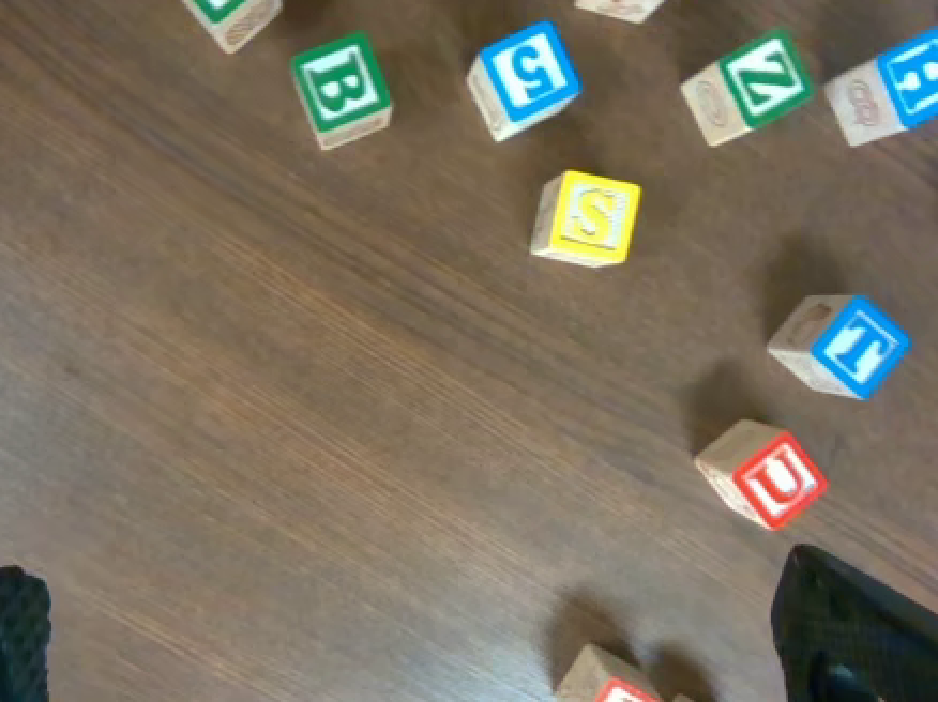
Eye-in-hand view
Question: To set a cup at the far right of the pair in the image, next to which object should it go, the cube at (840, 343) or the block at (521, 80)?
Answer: The cube

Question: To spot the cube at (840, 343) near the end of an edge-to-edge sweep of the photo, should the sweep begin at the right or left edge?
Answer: Left

